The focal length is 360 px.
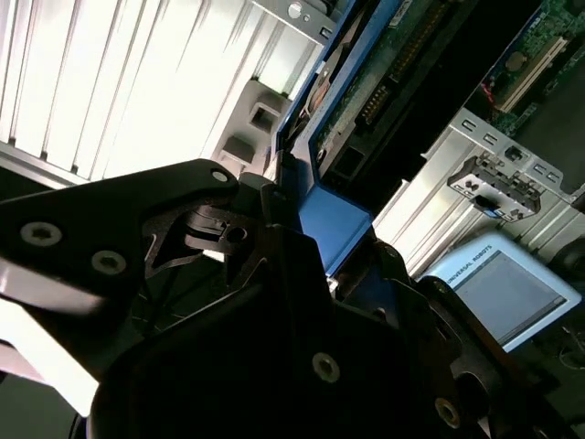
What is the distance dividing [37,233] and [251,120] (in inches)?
13.94

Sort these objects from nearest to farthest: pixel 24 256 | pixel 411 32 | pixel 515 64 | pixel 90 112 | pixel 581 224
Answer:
pixel 24 256 < pixel 411 32 < pixel 515 64 < pixel 90 112 < pixel 581 224

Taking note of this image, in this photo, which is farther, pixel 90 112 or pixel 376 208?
pixel 90 112

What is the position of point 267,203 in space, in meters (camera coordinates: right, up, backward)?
(-0.008, 0.004, -0.114)

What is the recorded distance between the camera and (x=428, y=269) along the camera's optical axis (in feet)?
1.796

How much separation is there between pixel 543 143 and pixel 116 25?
48.3 centimetres

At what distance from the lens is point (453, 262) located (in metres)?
0.510

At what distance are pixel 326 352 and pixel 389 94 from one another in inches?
3.49

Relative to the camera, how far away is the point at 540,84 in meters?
0.404

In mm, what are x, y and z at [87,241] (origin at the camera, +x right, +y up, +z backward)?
(-39, -5, -69)

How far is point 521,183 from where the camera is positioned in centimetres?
35.0

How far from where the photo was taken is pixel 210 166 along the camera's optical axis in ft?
0.358

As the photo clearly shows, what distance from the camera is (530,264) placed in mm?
513

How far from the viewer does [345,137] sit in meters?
0.128

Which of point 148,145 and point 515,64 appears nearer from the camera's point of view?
point 515,64

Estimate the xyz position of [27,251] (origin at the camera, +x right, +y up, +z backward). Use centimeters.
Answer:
(-4.6, -0.6, -6.3)

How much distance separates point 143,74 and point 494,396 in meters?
0.451

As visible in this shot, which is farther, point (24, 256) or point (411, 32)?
point (411, 32)

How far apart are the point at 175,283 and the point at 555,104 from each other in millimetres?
1464

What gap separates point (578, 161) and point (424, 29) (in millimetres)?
303

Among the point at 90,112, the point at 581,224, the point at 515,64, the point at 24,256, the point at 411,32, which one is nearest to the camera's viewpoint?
the point at 24,256

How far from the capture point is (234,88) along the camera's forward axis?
0.428 metres

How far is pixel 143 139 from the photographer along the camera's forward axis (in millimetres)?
458
